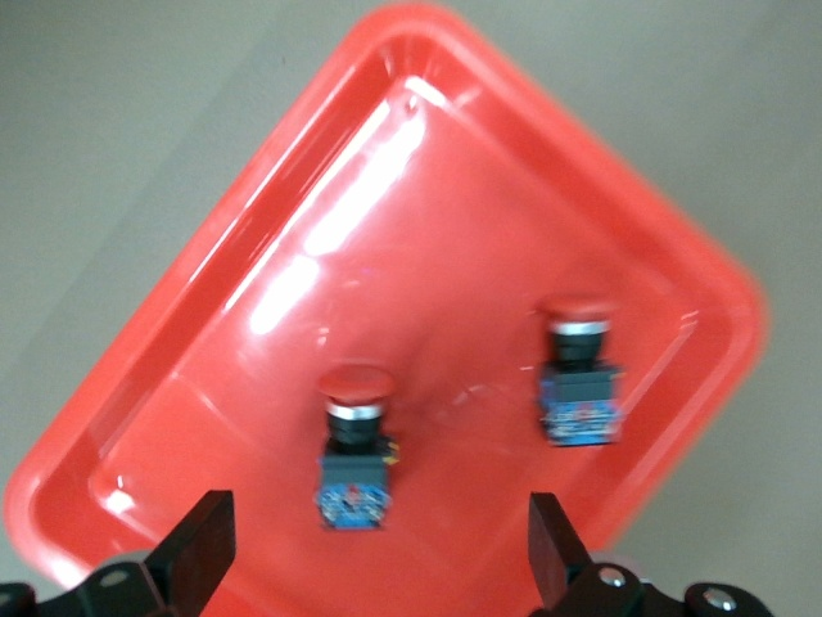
Relative to the camera, the red tray at (427,196) sits at a depth of 26.3 centimeters.
The red tray at (427,196) is positioned to the gripper's right.
